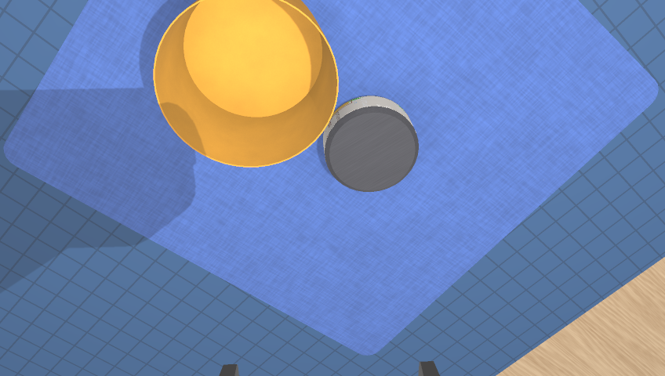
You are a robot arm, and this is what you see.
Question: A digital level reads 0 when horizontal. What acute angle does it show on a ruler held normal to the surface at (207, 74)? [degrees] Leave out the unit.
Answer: 90

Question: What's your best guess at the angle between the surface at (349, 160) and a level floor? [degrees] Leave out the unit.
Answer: 0

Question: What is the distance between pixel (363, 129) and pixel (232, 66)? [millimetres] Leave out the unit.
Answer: 126

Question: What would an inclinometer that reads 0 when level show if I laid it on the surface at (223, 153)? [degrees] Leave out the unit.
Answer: 87

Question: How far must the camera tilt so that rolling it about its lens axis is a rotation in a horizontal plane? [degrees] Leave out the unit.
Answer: 30

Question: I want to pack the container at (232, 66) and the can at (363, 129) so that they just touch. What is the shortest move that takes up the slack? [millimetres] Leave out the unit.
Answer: 26

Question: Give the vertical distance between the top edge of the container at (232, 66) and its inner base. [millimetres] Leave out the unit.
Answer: 85

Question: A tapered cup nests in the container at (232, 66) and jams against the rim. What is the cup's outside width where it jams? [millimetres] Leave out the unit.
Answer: 130

